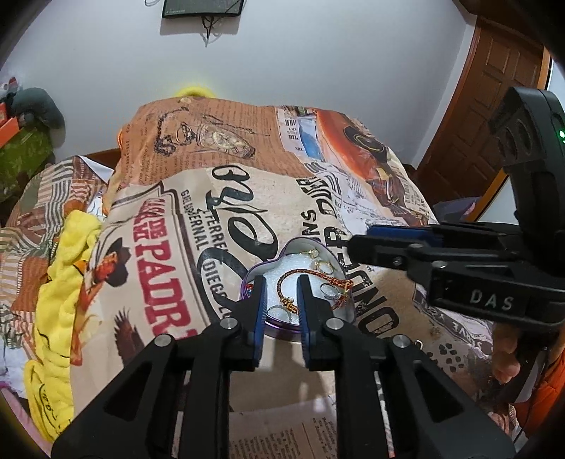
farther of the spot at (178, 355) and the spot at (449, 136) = the spot at (449, 136)
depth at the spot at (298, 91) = 115.4 cm
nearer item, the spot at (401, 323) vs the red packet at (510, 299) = not in the image
